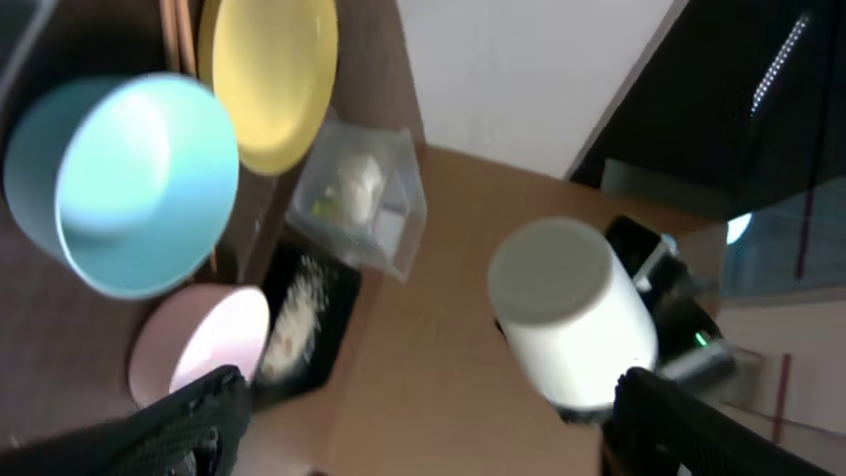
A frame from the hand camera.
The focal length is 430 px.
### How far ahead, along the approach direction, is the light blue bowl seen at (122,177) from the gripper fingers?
17.2 centimeters

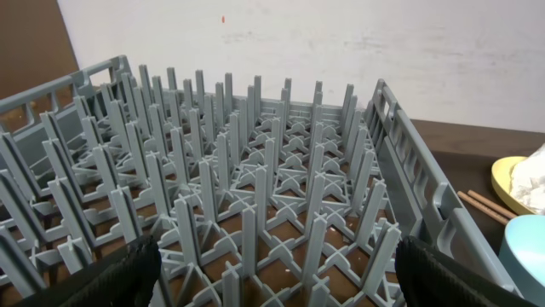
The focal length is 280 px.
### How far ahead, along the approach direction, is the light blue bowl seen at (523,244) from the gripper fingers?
14.1 centimeters

